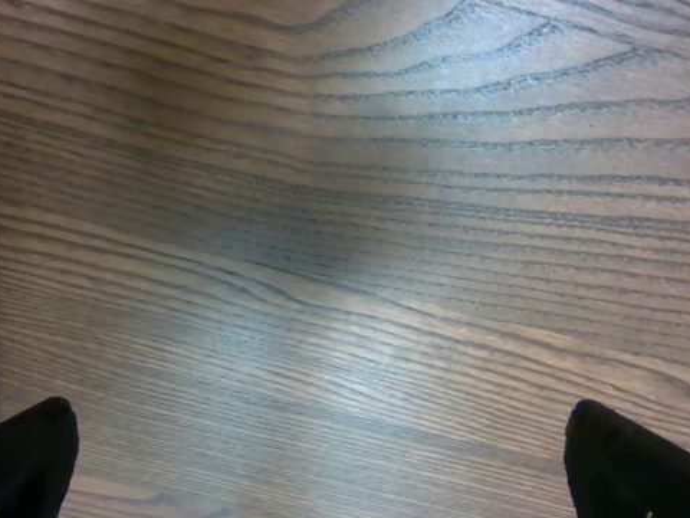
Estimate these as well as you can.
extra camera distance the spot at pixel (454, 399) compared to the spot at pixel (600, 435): 16.0 cm
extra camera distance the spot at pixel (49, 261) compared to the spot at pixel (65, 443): 12.6 cm
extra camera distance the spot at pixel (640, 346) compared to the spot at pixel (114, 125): 4.0 cm
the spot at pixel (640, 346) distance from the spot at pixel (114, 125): 25.8 cm
